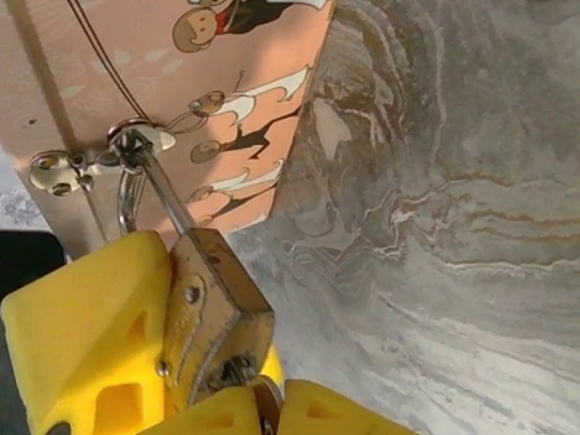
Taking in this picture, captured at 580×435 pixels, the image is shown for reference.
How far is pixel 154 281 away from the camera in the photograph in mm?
104

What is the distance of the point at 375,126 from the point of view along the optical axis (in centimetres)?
14.2

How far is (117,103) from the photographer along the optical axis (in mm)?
125

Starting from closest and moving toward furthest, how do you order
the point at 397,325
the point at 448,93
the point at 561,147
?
1. the point at 561,147
2. the point at 448,93
3. the point at 397,325

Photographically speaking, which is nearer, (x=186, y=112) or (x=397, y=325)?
(x=186, y=112)

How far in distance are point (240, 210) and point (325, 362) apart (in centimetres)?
8.2

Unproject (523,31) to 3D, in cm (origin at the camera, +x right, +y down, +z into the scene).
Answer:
(3.6, -2.9, 8.9)

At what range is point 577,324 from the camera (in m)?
0.101

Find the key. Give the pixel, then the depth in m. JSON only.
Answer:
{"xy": [261, 399], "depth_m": 0.086}

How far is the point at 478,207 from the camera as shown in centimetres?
11.5

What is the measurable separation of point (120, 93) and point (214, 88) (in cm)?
2.6

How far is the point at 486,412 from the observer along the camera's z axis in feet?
0.464

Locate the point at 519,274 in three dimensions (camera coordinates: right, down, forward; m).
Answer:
(0.044, 0.011, 0.112)

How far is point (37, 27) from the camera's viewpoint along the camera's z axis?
9.5 cm

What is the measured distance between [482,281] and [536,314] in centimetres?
1.5

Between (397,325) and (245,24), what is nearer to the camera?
(245,24)

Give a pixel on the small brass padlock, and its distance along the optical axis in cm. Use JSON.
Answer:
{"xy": [216, 318], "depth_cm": 9.5}

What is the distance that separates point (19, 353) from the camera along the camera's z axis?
0.337 feet

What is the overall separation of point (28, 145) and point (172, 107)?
34 mm
